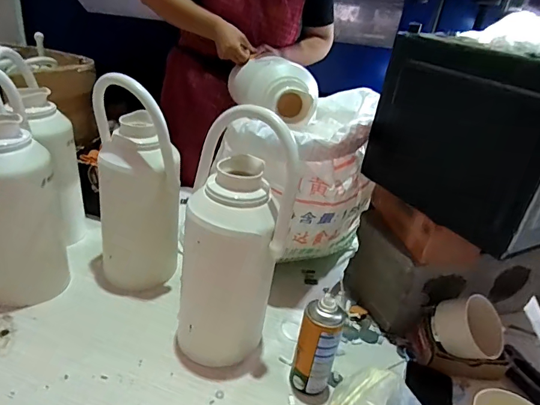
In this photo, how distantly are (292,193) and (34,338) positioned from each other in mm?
535

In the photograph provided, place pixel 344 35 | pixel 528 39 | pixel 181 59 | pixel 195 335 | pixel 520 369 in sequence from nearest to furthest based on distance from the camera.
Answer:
pixel 528 39
pixel 195 335
pixel 520 369
pixel 181 59
pixel 344 35

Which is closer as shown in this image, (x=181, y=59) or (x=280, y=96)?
(x=280, y=96)

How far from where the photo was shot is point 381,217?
0.940 meters

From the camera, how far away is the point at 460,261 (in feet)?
2.627

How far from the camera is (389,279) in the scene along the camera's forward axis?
84.8 cm

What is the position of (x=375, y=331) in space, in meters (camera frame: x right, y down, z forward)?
(0.217, 0.267, 0.868)

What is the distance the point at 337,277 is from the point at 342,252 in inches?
4.26

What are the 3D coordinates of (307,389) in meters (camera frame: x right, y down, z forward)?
(0.062, 0.313, 0.694)

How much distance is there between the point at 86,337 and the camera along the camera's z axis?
73.2 centimetres

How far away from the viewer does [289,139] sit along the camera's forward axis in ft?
1.966

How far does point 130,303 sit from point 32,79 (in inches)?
21.45

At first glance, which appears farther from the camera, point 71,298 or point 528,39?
point 71,298

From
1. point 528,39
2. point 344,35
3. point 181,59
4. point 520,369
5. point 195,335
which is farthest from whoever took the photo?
point 344,35

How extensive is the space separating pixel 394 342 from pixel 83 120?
36.97 inches

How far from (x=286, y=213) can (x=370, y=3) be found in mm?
1561

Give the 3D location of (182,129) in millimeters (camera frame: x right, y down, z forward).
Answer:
(-269, -224, 1242)

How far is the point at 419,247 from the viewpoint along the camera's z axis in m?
0.763

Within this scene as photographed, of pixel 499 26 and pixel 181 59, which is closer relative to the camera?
pixel 499 26

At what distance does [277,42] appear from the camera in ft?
3.865

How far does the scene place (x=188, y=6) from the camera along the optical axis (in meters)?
1.032

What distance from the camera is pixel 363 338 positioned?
0.850 m

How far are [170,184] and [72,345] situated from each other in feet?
1.107
